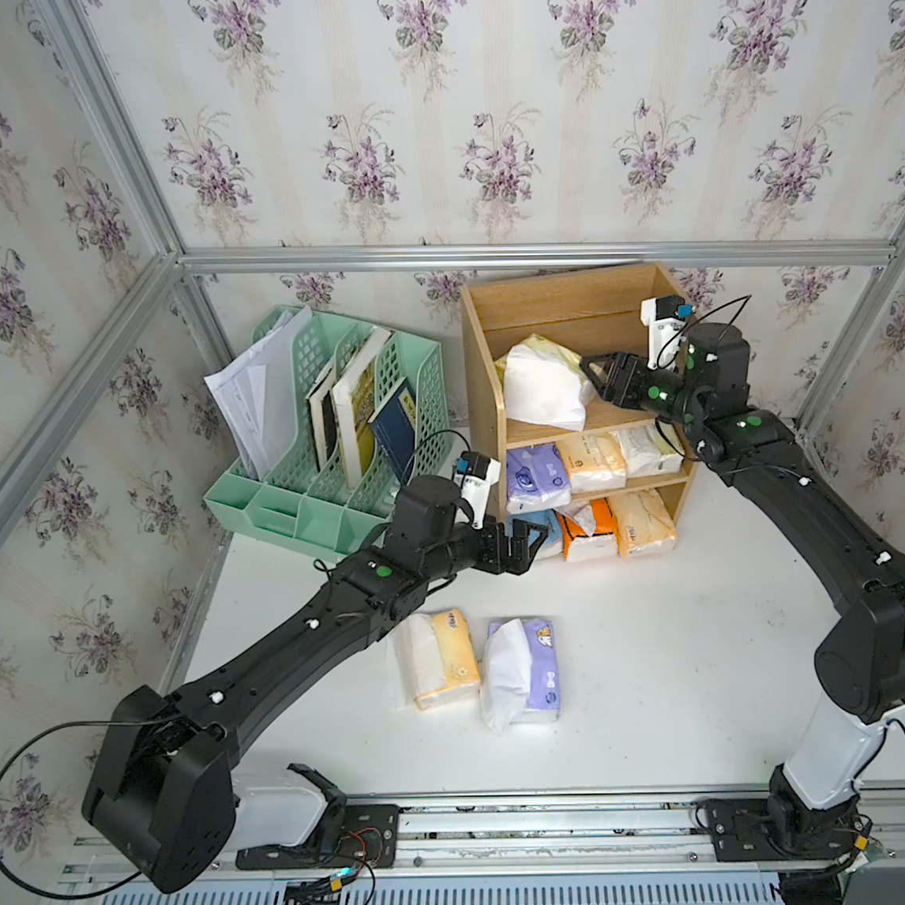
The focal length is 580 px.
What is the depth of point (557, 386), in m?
0.775
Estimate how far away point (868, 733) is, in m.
0.536
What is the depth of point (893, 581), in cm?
47.9
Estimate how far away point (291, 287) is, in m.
1.028
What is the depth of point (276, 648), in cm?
49.2
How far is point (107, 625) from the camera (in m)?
0.824
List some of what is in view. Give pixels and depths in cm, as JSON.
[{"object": "white paper stack", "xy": [257, 394], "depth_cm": 93.1}, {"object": "dark blue book", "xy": [393, 426], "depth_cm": 102.2}, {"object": "white cover book", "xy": [322, 400], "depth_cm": 97.4}, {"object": "aluminium rail frame", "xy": [594, 872], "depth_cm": 72.8}, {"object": "yellow cover book", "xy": [354, 393], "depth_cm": 91.4}]
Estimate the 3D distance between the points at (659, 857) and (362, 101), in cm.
110.0
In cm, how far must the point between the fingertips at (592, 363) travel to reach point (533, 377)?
9.5
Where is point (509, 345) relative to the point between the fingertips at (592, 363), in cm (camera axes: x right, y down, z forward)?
-11.6, -2.2, -1.5
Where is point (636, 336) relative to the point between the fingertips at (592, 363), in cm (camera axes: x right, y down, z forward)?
8.4, -6.4, 10.4
